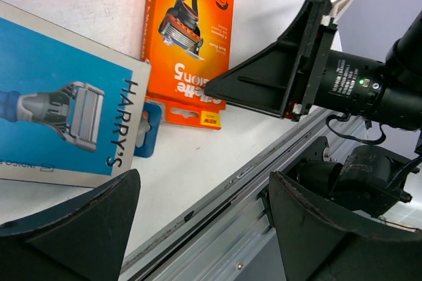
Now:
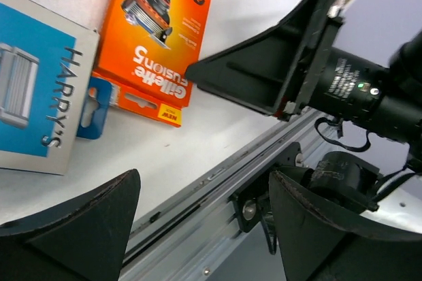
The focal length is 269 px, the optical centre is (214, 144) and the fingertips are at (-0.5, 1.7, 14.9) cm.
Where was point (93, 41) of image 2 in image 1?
[146, 72]
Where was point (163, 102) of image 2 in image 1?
[203, 109]
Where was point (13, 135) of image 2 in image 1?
[86, 158]
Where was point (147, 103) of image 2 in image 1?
[190, 113]
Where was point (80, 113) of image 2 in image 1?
[136, 135]
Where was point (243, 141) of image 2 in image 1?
[270, 139]
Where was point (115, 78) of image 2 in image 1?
[161, 97]
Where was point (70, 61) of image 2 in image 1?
[128, 91]
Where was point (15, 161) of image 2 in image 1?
[87, 181]
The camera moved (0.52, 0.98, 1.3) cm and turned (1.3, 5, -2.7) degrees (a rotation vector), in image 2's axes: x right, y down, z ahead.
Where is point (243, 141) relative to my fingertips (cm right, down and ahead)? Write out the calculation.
Same point in image 1: (270, 139)
Lens distortion: small
With the camera's turn undone = (270, 139) rotated by (-1.3, -5, 2.7) degrees = (246, 147)
Disparity in y = 147 - 141 = 6 px, too small to triangulate
Estimated depth ~ 39.5 cm
Right of the camera = (x - centre x) * depth / focal length = (243 - 214) * 39.5 / 269 = 4.3 cm
Down from the camera = (y - centre y) * depth / focal length = (141 - 144) * 39.5 / 269 = -0.4 cm
Offset = (right, down, depth) - fingertips = (4.3, -0.4, 39.5) - (-0.5, 1.7, 14.9) = (4.8, -2.1, 24.6) cm
Is that point where the fingertips would close? no
